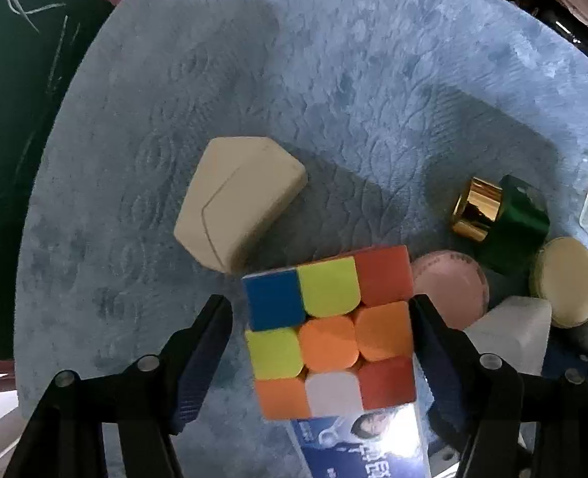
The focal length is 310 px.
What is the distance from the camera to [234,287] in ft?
0.491

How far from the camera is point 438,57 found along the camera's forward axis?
14.4 centimetres

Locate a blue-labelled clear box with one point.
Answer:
[366,464]

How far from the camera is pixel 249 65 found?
149mm

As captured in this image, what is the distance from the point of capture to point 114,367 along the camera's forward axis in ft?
0.505

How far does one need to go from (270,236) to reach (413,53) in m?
0.130

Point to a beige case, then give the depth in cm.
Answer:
[239, 200], 12.7 cm

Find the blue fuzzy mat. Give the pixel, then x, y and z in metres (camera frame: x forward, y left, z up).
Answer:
[366,58], at (0.146, -0.038, 0.098)

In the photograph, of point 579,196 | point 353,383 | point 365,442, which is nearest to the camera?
point 353,383

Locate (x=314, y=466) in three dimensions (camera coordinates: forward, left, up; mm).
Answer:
(116, -7, -105)

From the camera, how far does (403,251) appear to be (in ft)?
0.313

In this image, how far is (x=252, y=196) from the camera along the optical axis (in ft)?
0.414

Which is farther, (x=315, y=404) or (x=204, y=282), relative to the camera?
(x=204, y=282)

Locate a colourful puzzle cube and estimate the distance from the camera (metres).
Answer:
[333, 332], 0.094 metres

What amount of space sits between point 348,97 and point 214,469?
230mm

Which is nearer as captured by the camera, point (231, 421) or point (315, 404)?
point (315, 404)

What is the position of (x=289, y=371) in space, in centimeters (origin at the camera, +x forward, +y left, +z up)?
(9.6, 0.2, -4.4)

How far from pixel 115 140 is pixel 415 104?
170 millimetres

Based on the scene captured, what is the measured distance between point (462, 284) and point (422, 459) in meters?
0.089

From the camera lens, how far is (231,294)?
150mm

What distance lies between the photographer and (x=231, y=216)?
0.416ft
